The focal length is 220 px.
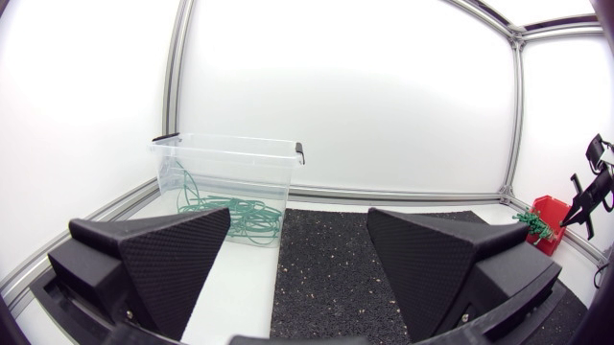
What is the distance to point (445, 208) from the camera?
597 millimetres

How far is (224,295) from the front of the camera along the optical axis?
0.240 metres

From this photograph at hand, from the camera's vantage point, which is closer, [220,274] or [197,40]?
[220,274]

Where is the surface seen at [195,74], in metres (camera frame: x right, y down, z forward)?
(-0.312, -0.250, 0.576)

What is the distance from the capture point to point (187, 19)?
515 millimetres

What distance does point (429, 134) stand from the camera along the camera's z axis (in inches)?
24.27

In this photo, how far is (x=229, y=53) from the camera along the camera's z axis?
56.5cm

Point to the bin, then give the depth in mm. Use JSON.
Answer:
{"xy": [230, 177], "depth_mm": 334}

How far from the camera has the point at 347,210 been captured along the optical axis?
0.575 m

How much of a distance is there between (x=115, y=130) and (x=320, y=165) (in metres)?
0.556

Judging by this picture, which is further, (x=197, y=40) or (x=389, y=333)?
(x=197, y=40)

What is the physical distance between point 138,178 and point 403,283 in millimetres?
604

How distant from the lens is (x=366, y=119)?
1.994 feet

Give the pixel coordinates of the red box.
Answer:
[549,216]

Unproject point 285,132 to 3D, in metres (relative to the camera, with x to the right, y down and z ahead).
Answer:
(-0.036, -0.067, 0.616)

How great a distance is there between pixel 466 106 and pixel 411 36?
0.321 meters

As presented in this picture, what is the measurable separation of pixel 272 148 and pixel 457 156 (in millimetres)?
645

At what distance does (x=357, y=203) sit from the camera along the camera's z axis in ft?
1.997

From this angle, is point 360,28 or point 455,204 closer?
point 360,28
